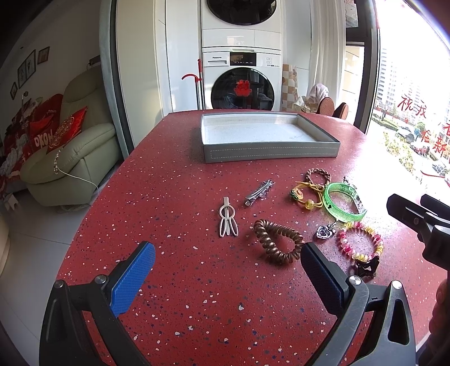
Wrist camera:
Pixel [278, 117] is 2.2 centimeters above the table.
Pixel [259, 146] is 2.7 centimeters above the table.
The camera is 16.0 centimeters above the table.
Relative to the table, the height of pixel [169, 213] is 0.0 centimeters.
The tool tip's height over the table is 4.8 centimeters.
